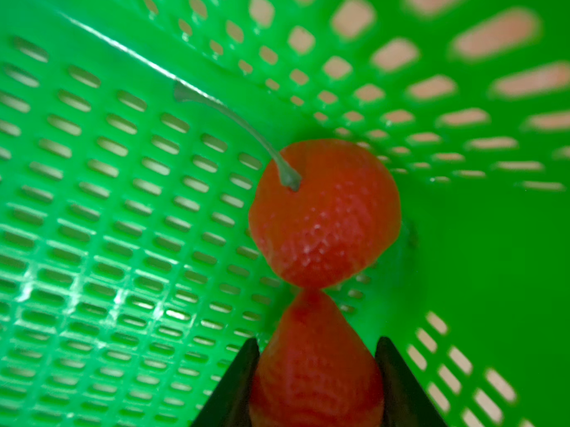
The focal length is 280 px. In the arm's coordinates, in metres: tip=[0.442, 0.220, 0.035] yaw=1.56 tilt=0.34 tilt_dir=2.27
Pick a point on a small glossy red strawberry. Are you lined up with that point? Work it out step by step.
Small glossy red strawberry: at (315, 390)
Going straight down, the gripper lands at: (313, 359)
Offset right in the image ≈ -0.005 m
Offset up in the image ≈ 0.009 m (measured in the arm's xy plane; from this camera angle, the point appears below the landing spot)
Image right, in the arm's axes = (cos(yaw), sin(yaw)) = (cos(1.56), sin(1.56)) = (0.011, 1.000)
Image up, in the arm's axes = (-sin(yaw), cos(yaw)) = (-1.000, 0.011)
Move = offset right × image right + offset up × image up = -0.005 × (0.011, 1.000) + 0.009 × (-1.000, 0.011) = (-0.009, -0.005) m
New position = tip + move = (0.442, 0.220) + (-0.009, -0.005) = (0.433, 0.215) m
Length of the move = √((-0.009)² + (-0.005)²) = 0.010 m
Lined up (within 0.02 m)? 0.010 < 0.02, so yes
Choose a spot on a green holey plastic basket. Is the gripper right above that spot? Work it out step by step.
Green holey plastic basket: at (43, 213)
Going straight down, the gripper lands at: (313, 359)
Offset right in the image ≈ -0.089 m
Offset up in the image ≈ 0.043 m
Image right, in the arm's axes = (cos(yaw), sin(yaw)) = (cos(1.56), sin(1.56)) = (0.011, 1.000)
Image up, in the arm's axes = (-sin(yaw), cos(yaw)) = (-1.000, 0.011)
Move = offset right × image right + offset up × image up = -0.089 × (0.011, 1.000) + 0.043 × (-1.000, 0.011) = (-0.044, -0.089) m
New position = tip + move = (0.442, 0.220) + (-0.044, -0.089) = (0.398, 0.131) m
Length of the move = √((-0.044)² + (-0.089)²) = 0.099 m
Lined up (within 0.02 m)? 0.099 ≥ 0.02, so no
